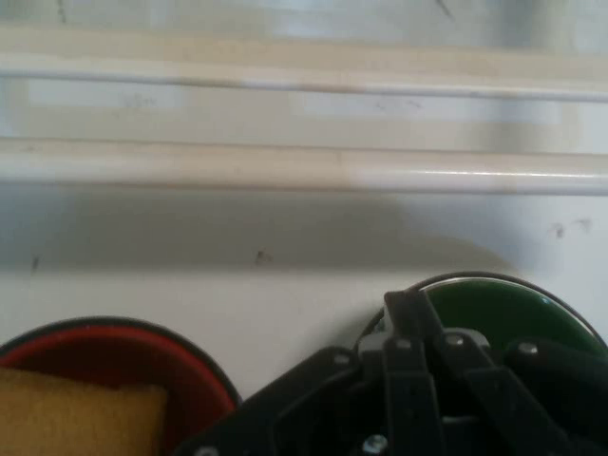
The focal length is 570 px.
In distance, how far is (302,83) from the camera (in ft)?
0.75

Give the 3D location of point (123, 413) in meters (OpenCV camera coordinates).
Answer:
(-0.088, 0.091, 0.283)

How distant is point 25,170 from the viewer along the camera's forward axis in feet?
0.78

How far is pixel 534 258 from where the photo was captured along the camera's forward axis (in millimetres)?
380

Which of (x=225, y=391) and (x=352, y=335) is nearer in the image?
(x=225, y=391)

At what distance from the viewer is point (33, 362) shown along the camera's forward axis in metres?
0.27

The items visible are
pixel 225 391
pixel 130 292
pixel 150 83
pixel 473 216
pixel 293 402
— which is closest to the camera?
pixel 293 402

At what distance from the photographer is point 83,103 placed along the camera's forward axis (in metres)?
0.38

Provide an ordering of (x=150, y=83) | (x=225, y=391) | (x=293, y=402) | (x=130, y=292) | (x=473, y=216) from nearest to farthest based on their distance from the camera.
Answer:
(x=293, y=402), (x=150, y=83), (x=225, y=391), (x=130, y=292), (x=473, y=216)

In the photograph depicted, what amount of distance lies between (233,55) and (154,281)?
0.539 ft

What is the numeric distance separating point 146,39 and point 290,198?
0.16 metres

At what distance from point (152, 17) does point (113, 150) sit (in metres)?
0.19

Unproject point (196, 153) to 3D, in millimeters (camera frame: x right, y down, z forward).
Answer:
(-46, -32, 246)

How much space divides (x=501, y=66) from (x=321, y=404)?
0.18m

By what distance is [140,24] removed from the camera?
39.6 centimetres

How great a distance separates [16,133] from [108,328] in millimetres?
164

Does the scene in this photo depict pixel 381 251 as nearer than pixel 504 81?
No

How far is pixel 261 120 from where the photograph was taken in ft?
1.27

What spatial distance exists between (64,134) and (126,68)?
17.0cm

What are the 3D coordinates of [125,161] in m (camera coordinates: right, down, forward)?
(-0.075, -0.028, 0.241)

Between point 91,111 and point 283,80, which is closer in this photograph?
point 283,80

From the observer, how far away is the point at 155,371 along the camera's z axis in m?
0.29

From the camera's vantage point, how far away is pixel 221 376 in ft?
0.89
